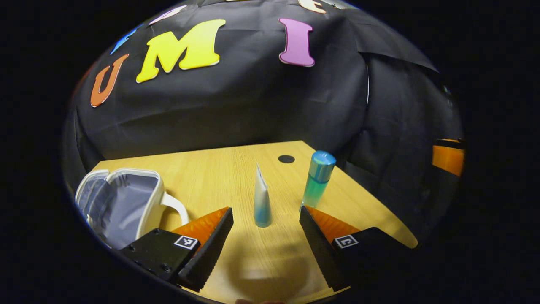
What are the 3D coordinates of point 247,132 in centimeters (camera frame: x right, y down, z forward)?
(-8.2, -9.7, 51.2)

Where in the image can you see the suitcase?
(122,202)

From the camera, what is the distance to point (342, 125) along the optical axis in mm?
590

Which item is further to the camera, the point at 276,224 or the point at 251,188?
the point at 251,188

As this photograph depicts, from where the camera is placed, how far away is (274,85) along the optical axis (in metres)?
0.442

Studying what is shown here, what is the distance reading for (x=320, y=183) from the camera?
173mm

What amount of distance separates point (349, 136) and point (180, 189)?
761 mm

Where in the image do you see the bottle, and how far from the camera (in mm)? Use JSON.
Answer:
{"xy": [318, 179], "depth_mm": 171}

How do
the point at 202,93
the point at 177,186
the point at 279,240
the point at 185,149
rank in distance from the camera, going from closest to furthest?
1. the point at 279,240
2. the point at 177,186
3. the point at 202,93
4. the point at 185,149

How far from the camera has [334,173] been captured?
354 mm

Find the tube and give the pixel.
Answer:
[262,202]

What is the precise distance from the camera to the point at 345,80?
48.4 centimetres

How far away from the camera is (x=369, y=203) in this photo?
9.07 inches

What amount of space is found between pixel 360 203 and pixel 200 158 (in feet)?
1.626

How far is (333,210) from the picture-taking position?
230mm

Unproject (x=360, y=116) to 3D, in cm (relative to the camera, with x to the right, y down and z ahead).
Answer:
(47.9, -22.3, 56.2)

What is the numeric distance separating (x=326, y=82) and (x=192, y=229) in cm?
67.5

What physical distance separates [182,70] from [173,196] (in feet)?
1.489

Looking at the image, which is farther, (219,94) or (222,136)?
(222,136)

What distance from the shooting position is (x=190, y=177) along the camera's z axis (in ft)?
1.079
